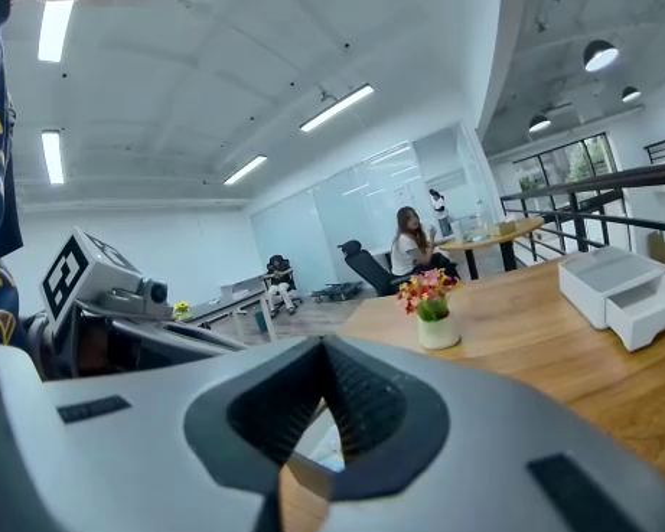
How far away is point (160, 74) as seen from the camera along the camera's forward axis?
1.49 metres

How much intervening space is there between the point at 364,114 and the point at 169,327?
4.00 meters

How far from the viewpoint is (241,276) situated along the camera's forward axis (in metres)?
4.55

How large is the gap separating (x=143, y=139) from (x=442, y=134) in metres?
4.89

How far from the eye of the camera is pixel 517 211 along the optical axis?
106.53 inches

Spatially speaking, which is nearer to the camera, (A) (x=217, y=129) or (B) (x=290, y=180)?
(A) (x=217, y=129)

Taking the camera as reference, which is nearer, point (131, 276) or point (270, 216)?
point (131, 276)

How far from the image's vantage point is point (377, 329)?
73.7 cm

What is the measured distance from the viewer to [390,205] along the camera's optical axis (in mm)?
3367

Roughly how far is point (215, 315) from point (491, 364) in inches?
78.50

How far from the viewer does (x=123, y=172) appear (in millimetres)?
2641

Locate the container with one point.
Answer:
(625,287)

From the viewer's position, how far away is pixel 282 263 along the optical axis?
4135mm

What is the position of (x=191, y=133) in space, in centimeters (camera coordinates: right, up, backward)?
(-236.7, 214.9, -276.6)

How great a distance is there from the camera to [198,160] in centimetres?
361.9

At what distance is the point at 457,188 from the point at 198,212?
201.95 inches

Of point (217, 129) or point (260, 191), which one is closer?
point (217, 129)

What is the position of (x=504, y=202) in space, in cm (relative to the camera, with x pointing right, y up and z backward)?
(289.3, 94.4, -305.7)
